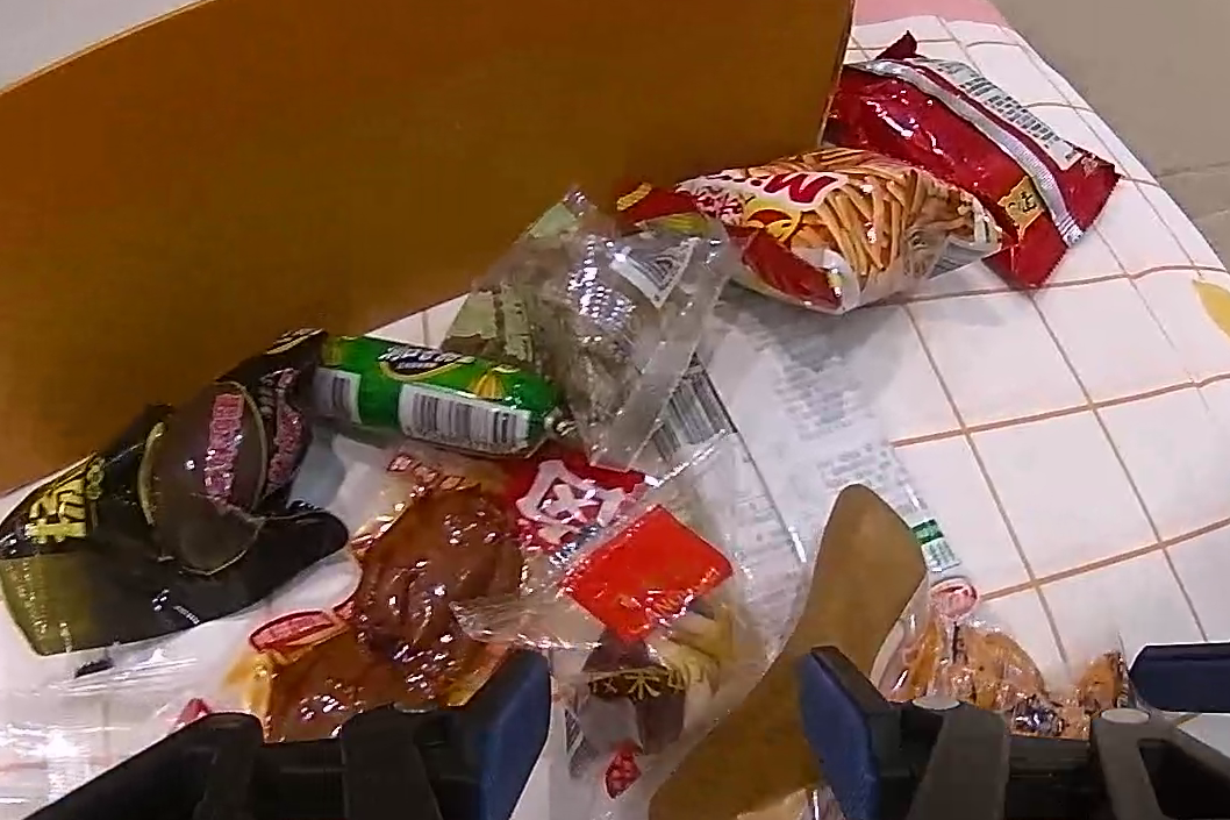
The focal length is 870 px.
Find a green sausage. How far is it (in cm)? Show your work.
Position in the image: (441, 396)
Edge pixels: (427, 443), (446, 352)
Apparent size = √((446 − 427)² + (443 − 352)²) = 93 px
True size ≈ 2.2 cm
Distance from the camera = focal length × true size ÷ apparent size = 870 × 2.2 ÷ 93 = 20.6 cm
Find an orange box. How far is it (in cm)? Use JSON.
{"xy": [348, 151], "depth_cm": 18.5}
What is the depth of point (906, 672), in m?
0.18
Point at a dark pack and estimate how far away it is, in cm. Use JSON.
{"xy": [173, 523], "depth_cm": 17.6}
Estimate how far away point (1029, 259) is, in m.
0.27
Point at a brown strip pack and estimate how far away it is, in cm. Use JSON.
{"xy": [770, 720], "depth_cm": 16.3}
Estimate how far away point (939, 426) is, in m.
0.24
